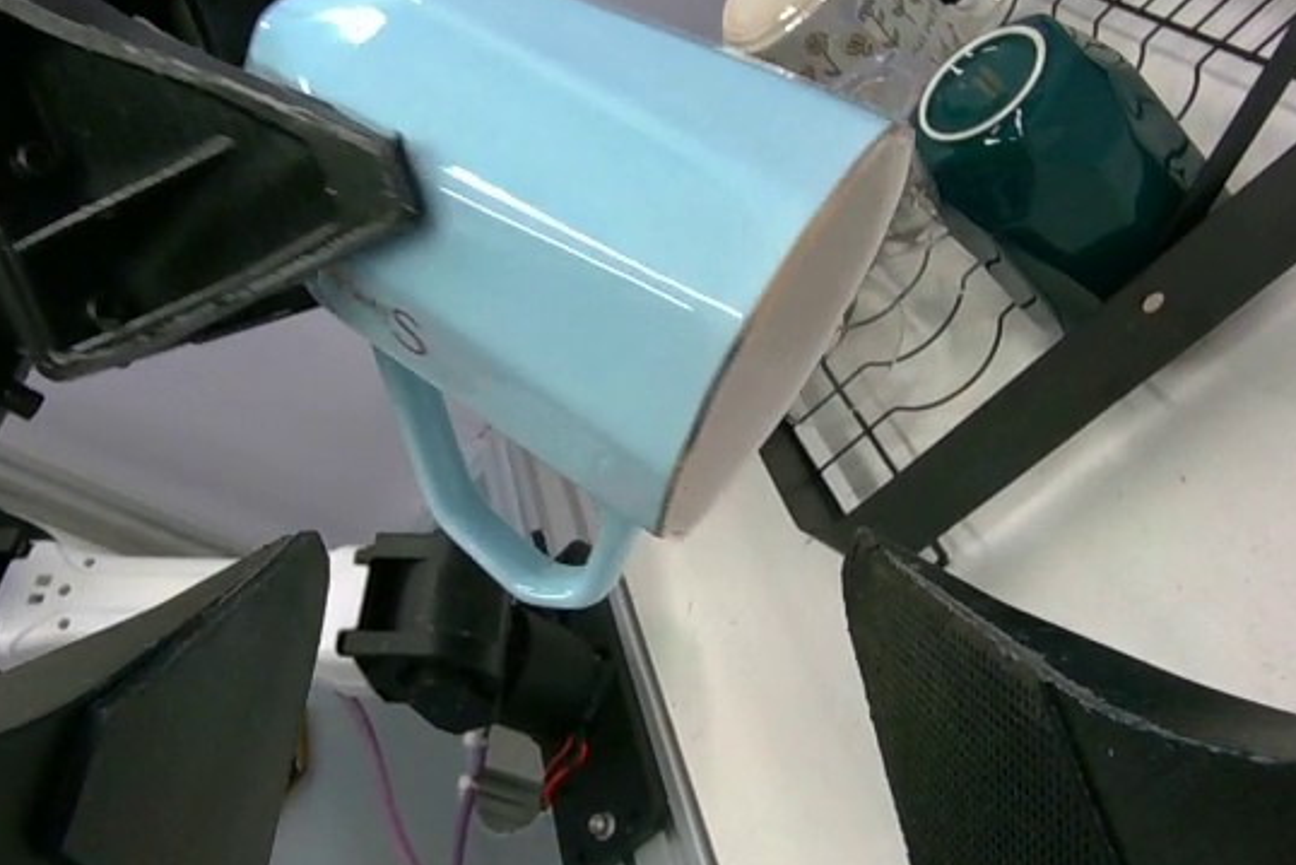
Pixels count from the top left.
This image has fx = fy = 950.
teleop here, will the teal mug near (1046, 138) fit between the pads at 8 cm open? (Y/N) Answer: N
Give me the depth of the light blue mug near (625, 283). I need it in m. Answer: 0.137 m.
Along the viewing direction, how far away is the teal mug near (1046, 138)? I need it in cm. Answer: It's about 30.6 cm away.
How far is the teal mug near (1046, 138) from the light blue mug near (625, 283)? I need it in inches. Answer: They're about 9.2 in apart.
